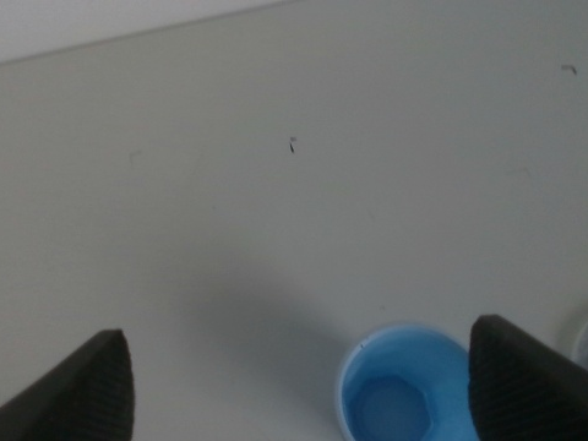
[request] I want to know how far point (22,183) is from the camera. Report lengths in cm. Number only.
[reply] 38.5
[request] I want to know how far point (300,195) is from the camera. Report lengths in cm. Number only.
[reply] 37.8
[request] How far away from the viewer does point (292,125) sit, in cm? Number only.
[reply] 40.5
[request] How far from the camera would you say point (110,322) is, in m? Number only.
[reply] 0.339
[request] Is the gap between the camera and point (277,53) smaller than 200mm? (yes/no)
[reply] No.
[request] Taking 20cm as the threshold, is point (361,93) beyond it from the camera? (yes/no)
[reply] Yes.
